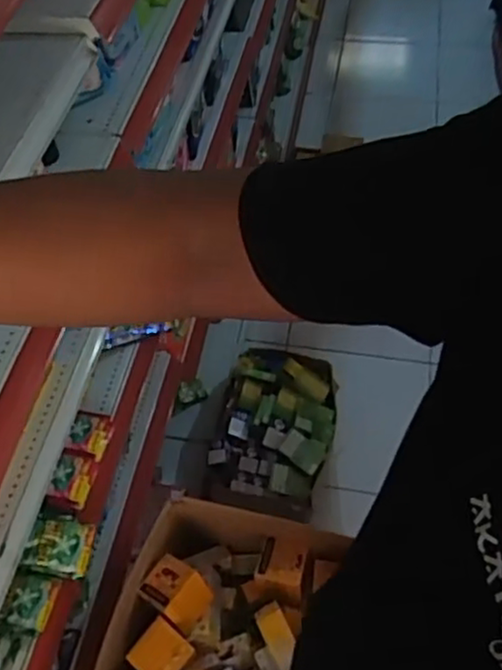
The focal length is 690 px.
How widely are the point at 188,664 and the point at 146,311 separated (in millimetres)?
757

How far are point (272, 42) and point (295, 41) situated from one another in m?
0.335

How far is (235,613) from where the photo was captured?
1099 mm

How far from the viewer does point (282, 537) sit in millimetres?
1080

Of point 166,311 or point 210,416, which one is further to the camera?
point 210,416

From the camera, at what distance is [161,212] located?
398 millimetres

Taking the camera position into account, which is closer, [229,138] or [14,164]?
[14,164]

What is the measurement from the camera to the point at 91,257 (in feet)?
1.286

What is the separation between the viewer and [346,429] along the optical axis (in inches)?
66.95

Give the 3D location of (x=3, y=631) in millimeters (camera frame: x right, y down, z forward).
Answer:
(-313, 373, 890)

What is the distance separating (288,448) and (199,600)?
492mm

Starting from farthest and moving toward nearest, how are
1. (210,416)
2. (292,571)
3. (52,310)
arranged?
(210,416)
(292,571)
(52,310)

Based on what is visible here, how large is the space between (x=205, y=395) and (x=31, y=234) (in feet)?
4.351

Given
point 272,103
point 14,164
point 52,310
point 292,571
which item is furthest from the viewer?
point 272,103

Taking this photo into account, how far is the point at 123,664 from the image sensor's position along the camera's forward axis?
3.240ft

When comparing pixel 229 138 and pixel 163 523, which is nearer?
pixel 163 523

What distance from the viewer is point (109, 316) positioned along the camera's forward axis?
0.419 meters

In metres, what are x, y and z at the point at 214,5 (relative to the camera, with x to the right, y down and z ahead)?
(-0.078, -0.693, 1.401)

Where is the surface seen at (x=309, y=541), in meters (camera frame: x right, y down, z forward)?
(0.088, 0.309, 1.061)

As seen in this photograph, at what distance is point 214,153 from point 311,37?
45.23 inches

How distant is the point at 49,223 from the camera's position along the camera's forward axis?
15.18 inches

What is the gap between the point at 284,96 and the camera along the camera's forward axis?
7.954ft

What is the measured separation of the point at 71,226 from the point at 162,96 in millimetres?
900
